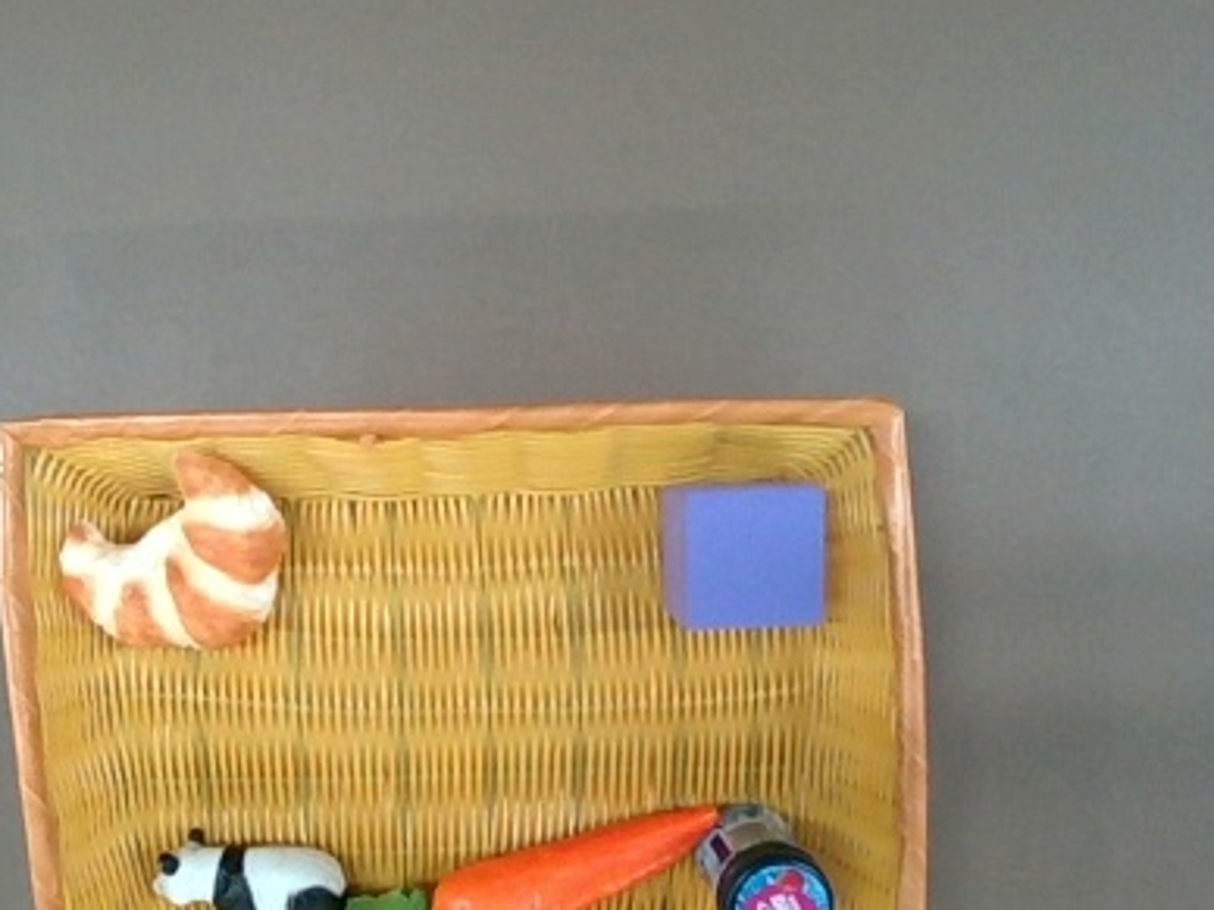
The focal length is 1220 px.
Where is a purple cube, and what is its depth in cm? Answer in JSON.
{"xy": [746, 551], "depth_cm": 52.4}
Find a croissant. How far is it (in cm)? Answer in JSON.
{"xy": [179, 551], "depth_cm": 53.7}
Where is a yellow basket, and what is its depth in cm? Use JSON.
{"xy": [458, 698], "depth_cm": 59.2}
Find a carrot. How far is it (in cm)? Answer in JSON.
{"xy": [574, 877], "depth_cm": 57.1}
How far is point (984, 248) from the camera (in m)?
0.579
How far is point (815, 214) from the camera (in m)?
0.577
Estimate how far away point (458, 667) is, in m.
0.591
